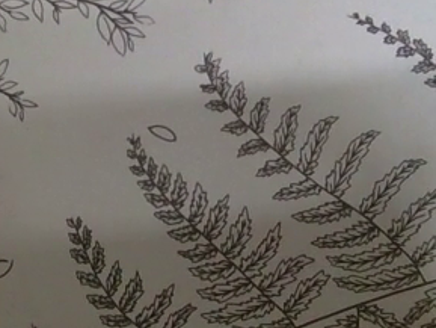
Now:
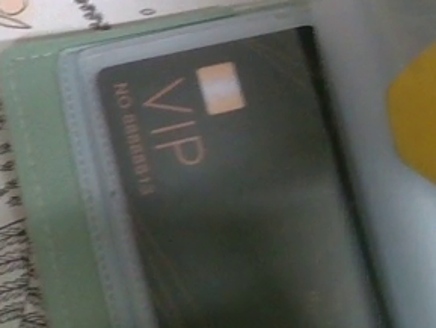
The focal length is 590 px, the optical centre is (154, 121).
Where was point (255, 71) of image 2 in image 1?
out of view
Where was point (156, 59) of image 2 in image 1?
out of view
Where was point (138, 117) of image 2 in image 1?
out of view
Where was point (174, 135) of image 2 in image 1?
out of view
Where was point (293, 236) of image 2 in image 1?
out of view
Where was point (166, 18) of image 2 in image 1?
out of view
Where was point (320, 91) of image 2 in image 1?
out of view
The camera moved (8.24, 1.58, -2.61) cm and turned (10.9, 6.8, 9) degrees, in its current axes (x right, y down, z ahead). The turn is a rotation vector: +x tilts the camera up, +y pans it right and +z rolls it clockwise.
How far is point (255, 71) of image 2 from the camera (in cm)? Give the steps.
Same point in image 1: out of view, so can't triangulate
Depth by eye ≈ 13.4 cm
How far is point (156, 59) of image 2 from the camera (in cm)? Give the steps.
Same point in image 1: out of view, so can't triangulate
Depth by eye ≈ 13.2 cm
